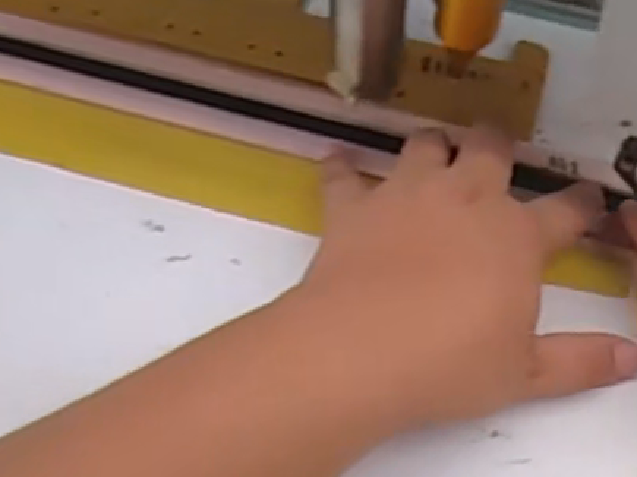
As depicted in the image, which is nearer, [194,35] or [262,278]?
[262,278]

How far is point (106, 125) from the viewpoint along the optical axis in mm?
441

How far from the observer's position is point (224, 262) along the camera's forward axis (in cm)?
40.5

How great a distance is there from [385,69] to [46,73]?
0.18m

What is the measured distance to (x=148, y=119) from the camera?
1.455 ft

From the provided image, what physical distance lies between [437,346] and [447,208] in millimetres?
55

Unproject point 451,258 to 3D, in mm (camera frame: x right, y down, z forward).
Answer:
(49, 7, 328)

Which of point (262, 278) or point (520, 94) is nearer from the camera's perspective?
point (262, 278)

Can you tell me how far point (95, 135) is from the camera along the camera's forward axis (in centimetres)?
43.7

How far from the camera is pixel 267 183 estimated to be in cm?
42.4

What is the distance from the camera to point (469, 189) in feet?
1.14

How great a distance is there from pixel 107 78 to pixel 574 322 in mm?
256

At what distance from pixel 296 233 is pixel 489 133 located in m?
0.10

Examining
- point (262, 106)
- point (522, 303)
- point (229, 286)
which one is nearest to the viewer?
point (522, 303)

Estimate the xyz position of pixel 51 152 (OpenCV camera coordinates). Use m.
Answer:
(-0.127, -0.041, 0.433)

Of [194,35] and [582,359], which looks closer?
[582,359]

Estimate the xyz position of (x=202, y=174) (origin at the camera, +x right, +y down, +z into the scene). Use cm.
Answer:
(-5.5, -3.0, 42.8)

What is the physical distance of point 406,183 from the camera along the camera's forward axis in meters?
0.36

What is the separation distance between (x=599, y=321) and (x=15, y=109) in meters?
0.29

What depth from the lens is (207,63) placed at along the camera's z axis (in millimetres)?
457

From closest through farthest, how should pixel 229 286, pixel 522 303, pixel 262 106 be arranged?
pixel 522 303, pixel 229 286, pixel 262 106

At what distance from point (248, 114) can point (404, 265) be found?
152 mm

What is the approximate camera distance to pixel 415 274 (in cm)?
32.5
